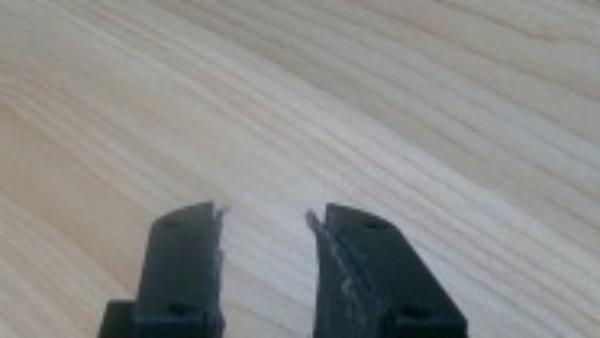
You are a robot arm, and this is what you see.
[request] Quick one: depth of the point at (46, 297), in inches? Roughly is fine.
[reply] 7 in
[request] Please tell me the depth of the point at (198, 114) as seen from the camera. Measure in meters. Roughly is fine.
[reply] 0.21 m
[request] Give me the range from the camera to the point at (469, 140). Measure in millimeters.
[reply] 201 mm
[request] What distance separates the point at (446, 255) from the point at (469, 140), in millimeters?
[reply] 38 mm
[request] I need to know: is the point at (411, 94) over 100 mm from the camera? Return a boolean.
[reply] True
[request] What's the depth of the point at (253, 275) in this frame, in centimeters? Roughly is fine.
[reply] 18 cm
